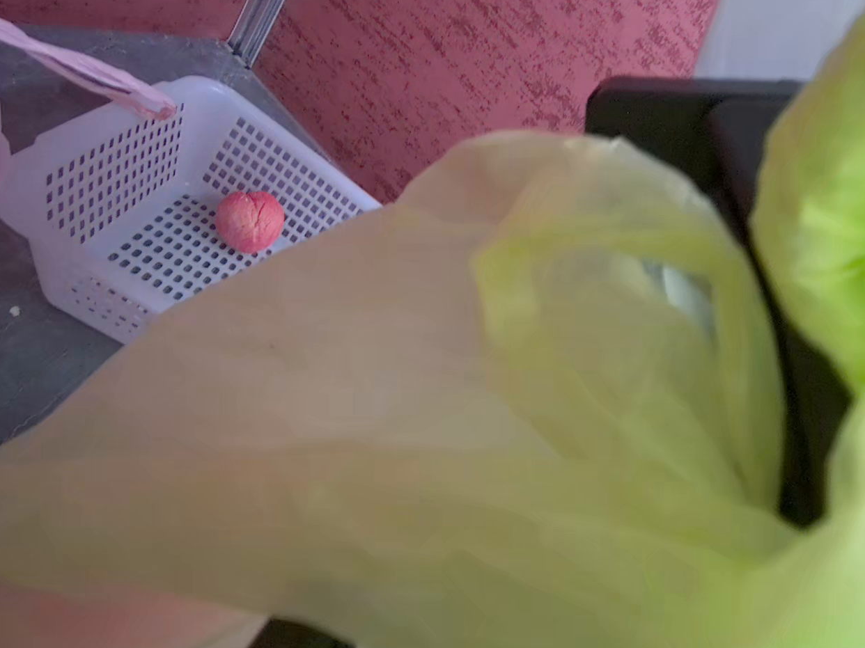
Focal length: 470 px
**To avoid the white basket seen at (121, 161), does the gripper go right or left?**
right

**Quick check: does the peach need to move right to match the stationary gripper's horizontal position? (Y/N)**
Y

